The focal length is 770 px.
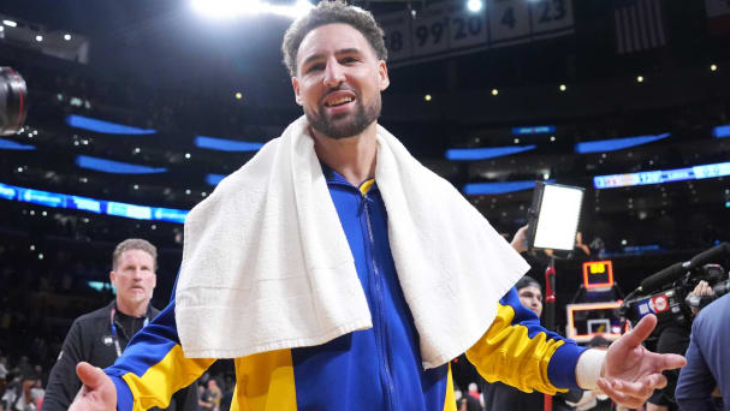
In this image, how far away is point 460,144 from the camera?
33.9 m

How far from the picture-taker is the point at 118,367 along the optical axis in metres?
1.91

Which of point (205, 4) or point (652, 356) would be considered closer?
point (652, 356)

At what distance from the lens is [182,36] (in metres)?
29.1

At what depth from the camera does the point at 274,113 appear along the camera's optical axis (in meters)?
32.6

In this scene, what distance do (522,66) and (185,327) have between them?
106 feet

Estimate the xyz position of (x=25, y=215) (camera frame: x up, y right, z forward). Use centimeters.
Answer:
(-39, -1288, 2913)

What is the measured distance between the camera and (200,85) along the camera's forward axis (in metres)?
31.5

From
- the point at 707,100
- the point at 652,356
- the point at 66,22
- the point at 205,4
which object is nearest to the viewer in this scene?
the point at 652,356

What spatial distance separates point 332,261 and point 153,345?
0.52 meters

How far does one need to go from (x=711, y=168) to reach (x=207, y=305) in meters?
31.6

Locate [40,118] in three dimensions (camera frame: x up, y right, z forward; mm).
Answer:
(3093, -11518, 27206)

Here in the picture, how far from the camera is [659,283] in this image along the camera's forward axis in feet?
16.5

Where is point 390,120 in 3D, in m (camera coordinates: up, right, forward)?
(3.68, 1.10, 33.51)

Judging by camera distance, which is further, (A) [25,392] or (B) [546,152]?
(B) [546,152]

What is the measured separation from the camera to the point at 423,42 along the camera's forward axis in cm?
2257

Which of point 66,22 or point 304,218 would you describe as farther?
point 66,22

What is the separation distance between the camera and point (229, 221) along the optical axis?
6.96 feet

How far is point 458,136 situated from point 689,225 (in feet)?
33.6

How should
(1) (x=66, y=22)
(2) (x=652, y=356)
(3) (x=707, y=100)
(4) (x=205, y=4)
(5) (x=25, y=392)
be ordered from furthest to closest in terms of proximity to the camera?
1. (3) (x=707, y=100)
2. (1) (x=66, y=22)
3. (5) (x=25, y=392)
4. (4) (x=205, y=4)
5. (2) (x=652, y=356)

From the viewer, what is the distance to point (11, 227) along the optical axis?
28.6 meters

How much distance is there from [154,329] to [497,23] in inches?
833

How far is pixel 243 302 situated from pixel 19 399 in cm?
1363
